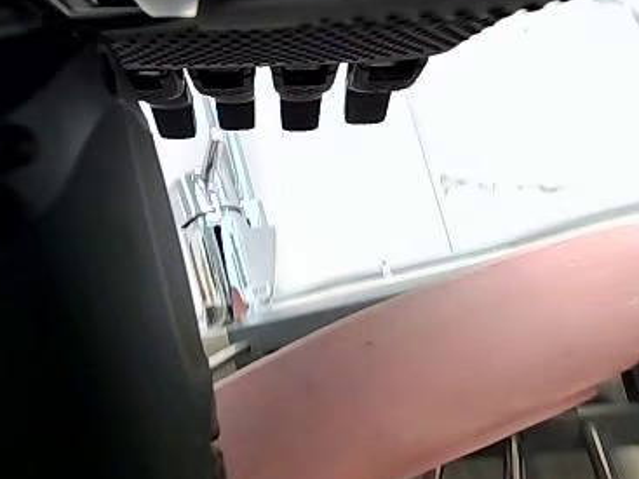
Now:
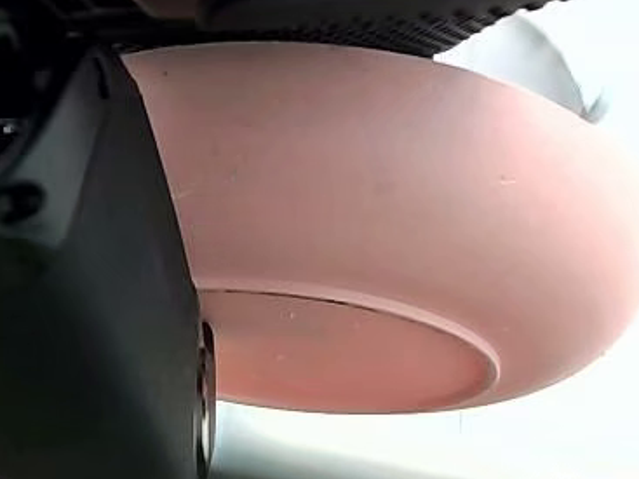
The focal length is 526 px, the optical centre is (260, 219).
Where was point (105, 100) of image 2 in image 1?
on the gripper
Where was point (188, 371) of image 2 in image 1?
on the gripper
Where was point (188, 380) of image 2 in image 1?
on the gripper
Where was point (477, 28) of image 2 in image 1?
on the gripper
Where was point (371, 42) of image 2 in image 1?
on the gripper
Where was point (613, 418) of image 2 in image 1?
[577, 160]
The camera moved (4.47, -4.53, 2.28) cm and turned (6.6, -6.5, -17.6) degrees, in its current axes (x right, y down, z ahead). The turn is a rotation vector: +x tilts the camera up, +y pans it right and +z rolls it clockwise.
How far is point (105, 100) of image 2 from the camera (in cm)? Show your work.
Match in image 1: it moves with the camera, so can't triangulate
Depth ≈ 6.2 cm
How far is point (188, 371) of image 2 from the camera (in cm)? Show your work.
Match in image 1: it moves with the camera, so can't triangulate
Depth ≈ 8.7 cm
